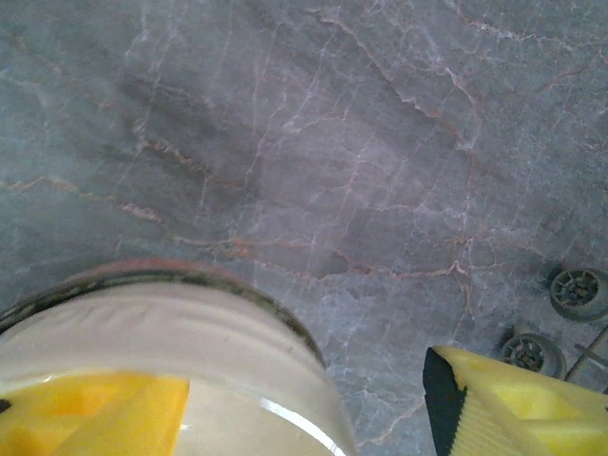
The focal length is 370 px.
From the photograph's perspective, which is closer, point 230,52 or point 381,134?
point 230,52

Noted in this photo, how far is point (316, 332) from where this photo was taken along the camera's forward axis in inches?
7.63

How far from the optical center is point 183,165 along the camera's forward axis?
14.6cm

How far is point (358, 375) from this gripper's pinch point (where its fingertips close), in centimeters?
13.4

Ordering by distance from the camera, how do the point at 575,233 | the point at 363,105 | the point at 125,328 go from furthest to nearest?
1. the point at 575,233
2. the point at 363,105
3. the point at 125,328

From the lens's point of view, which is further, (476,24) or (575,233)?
(575,233)

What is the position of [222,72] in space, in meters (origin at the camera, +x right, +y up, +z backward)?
(-0.029, 0.059, -0.140)

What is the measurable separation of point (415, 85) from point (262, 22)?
7.3 cm

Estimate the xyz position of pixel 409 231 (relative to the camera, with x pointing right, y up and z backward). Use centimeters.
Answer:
(5.7, -0.1, -19.2)

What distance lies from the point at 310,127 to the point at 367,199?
0.045m

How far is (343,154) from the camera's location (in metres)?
0.166

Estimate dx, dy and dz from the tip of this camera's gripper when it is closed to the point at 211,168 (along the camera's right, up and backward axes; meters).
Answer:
(-0.037, 0.059, -0.056)

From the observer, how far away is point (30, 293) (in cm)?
14.3

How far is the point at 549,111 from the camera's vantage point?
197mm

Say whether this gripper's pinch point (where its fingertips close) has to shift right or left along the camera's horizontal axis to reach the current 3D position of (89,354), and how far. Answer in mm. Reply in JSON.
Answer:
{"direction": "left", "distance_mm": 41}

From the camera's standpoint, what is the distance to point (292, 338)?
3.89 inches

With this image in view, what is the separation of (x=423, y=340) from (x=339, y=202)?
107 mm

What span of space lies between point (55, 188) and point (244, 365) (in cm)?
10.3

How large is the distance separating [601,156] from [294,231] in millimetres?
194

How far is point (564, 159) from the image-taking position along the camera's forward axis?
21.2 centimetres

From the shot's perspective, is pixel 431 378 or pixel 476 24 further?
pixel 476 24

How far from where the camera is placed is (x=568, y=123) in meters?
0.204

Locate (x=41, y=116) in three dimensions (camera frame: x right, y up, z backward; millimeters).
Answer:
(-88, 38, -126)

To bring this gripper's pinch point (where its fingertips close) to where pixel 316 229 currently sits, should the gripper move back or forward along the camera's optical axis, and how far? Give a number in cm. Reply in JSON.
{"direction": "forward", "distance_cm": 8.1}

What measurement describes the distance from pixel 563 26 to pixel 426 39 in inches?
3.14

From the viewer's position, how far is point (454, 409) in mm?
75

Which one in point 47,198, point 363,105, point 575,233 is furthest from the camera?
point 575,233
